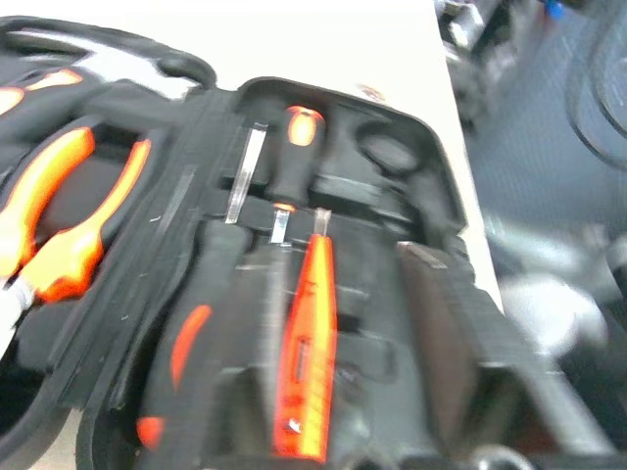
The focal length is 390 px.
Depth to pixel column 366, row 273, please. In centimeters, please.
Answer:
The distance from the camera to pixel column 366, row 273 is 17.6 cm.
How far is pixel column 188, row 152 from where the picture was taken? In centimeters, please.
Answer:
Pixel column 188, row 152 is at a depth of 19.5 cm.
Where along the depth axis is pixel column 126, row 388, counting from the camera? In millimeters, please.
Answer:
Seen from the camera, pixel column 126, row 388 lies at a depth of 123 mm.
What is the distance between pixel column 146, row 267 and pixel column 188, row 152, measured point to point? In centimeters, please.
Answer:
The distance separating pixel column 146, row 267 and pixel column 188, row 152 is roughly 7.2 cm.
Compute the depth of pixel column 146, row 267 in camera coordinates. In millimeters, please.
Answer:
Pixel column 146, row 267 sits 147 mm from the camera.
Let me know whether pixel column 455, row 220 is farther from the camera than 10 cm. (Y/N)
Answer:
Y.
